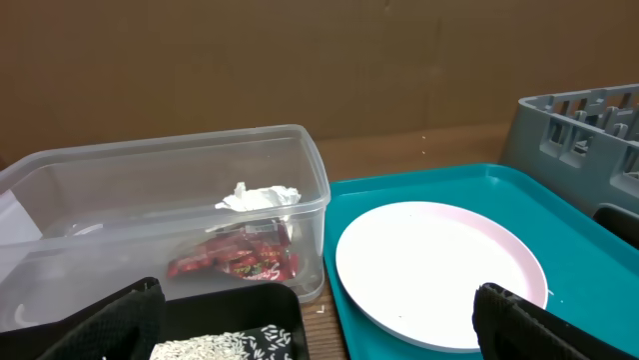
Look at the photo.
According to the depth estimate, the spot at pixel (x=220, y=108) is 0.576m from the camera.
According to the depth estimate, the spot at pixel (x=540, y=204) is 0.413m from the camera.
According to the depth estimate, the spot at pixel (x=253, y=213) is 0.243m from the camera.
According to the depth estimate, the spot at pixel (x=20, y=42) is 0.488m from the camera.
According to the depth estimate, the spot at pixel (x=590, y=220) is 0.360m from the camera.
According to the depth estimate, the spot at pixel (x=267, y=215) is 0.244m from the camera.
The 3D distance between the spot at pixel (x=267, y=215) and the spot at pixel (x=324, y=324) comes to 0.112m.
